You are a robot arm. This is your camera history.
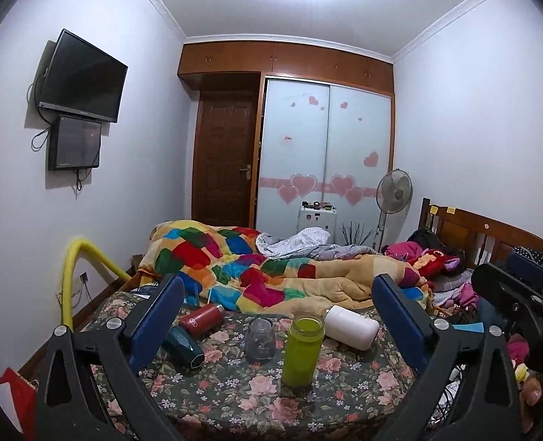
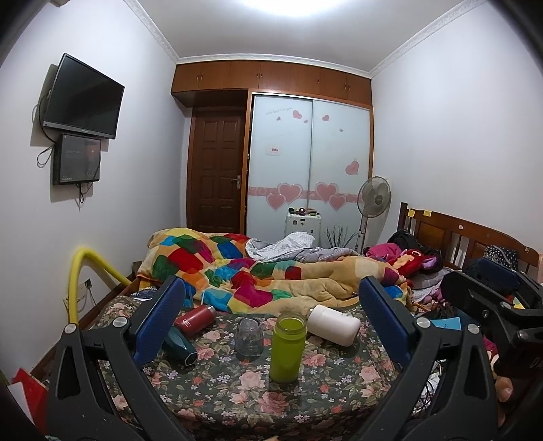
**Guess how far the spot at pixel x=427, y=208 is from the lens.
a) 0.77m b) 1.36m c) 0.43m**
b) 1.36m

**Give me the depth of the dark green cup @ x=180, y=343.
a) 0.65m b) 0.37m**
b) 0.37m

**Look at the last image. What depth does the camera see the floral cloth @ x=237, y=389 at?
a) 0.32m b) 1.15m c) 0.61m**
a) 0.32m

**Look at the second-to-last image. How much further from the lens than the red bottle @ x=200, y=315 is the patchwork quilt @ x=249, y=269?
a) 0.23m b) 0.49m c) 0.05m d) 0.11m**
b) 0.49m

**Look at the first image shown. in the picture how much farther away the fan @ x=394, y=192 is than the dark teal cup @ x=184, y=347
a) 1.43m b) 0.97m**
a) 1.43m

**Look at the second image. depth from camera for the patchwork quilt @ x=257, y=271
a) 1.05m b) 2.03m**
a) 1.05m

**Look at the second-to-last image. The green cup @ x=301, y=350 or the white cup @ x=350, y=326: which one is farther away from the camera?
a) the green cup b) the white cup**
b) the white cup

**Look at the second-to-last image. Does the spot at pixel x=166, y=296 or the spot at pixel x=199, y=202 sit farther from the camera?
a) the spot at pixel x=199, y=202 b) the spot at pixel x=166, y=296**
a) the spot at pixel x=199, y=202

